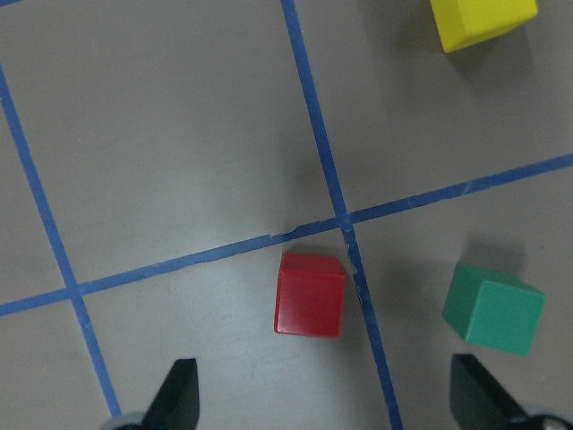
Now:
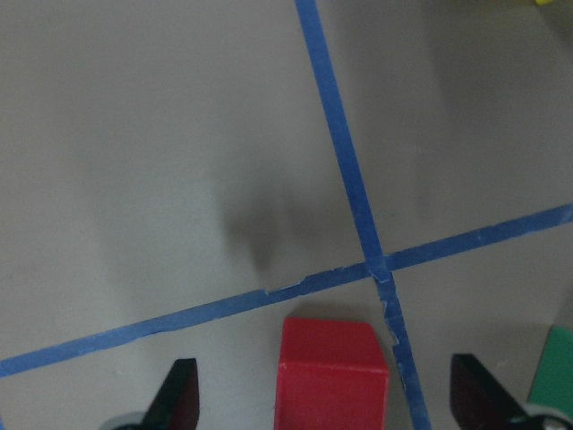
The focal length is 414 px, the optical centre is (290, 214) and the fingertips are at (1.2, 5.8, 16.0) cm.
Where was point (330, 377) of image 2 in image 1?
[309, 280]
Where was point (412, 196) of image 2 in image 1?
[366, 177]
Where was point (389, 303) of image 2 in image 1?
[350, 245]
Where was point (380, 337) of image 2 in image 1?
[345, 268]
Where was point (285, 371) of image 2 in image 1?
[281, 277]
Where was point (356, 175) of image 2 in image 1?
[330, 160]
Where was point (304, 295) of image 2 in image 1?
[295, 239]
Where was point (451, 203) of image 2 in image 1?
[391, 181]
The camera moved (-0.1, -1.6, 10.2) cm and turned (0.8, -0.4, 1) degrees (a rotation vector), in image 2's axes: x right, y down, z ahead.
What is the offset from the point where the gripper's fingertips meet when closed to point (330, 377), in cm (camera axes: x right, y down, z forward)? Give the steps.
Same point in image 1: (309, 280)
Lens distortion: small
Corrected for the turn = (309, 280) rotated by (-0.8, 0.4, -1) degrees = (313, 286)
Disparity in y = 286 − 377 = -91 px
Pixels from centre = 286 − 214 = 72 px
Depth = (focal length × move down − pixels from centre × move ahead) / disparity = (414 × (-1.6) − 72 × 10.2) / (-91) = (-662.4 − 734.4) / (-91) = -1396.8 / (-91) = 15.3 cm
Right of the camera = (x − centre x) × depth / focal length = (330 − 290) × 15.3 / 414 = 1.5 cm
Down from the camera = (y − centre y) × depth / focal length = (377 − 214) × 15.3 / 414 = 6.0 cm
From the fingertips = (right, down, depth) − fingertips = (1.5, 6.0, 15.3) − (1.2, 5.8, 16.0) = (0.3, 0.2, -0.7) cm
Between the fingers? yes
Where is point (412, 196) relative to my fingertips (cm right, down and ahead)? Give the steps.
Same point in image 1: (366, 177)
Lens distortion: small
Corrected for the turn = (366, 177) rotated by (-0.8, 0.4, -1) degrees = (368, 181)
Disparity in x = 368 − 412 = -44 px
Pixels from centre = 368 − 290 = 78 px
Depth = (focal length × move right − pixels from centre × move ahead) / disparity = (414 × (-0.1) − 78 × 10.2) / (-44) = (-41.4 − 795.6) / (-44) = -837 / (-44) = 19.0 cm
Right of the camera = (x − centre x) × depth / focal length = (412 − 290) × 19.0 / 414 = 5.6 cm
Down from the camera = (y − centre y) × depth / focal length = (196 − 214) × 19.0 / 414 = -0.8 cm
From the fingertips = (right, down, depth) − fingertips = (5.6, -0.8, 19.0) − (1.2, 5.8, 16.0) = (4.4, -6.6, 3.0) cm
Between the fingers? no
